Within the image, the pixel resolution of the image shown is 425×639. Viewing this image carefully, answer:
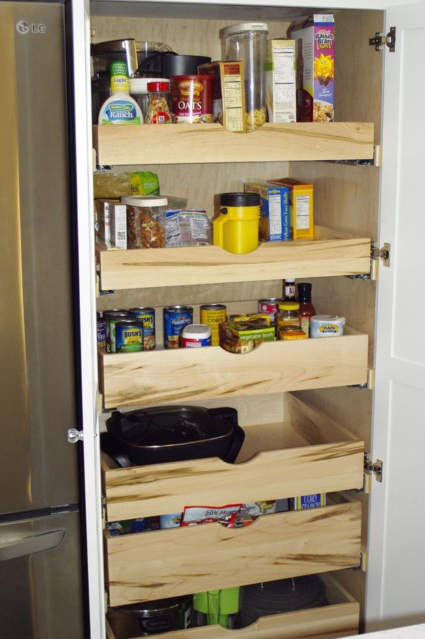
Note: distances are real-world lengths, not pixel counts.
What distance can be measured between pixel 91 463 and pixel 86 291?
1.04ft

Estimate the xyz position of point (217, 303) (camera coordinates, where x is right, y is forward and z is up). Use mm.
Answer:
(14, 2238, 48)

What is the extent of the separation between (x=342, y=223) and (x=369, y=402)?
47 cm

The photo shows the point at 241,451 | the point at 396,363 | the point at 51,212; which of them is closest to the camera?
the point at 51,212

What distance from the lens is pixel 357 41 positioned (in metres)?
1.85

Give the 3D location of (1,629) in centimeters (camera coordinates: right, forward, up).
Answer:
(-44, 162, -65)

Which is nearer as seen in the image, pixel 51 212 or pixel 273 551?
pixel 51 212

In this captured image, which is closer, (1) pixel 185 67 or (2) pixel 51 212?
(2) pixel 51 212

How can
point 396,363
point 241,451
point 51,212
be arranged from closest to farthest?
point 51,212 → point 396,363 → point 241,451

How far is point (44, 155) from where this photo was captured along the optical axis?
57.7 inches

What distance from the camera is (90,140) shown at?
137cm

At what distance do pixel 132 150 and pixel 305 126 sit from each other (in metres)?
0.41

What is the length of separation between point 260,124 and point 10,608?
120 centimetres

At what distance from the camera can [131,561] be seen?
1.78 metres

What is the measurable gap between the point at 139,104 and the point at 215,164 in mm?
464

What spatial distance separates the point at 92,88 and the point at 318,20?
546mm

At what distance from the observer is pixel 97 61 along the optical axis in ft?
5.69

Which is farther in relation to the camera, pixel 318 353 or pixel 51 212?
pixel 318 353

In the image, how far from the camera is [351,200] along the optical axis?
6.33 ft

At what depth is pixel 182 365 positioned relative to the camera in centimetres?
176

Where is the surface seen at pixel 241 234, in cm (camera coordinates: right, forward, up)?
(7, 178, 20)

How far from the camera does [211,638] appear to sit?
1.90 meters

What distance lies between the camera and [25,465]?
1576mm
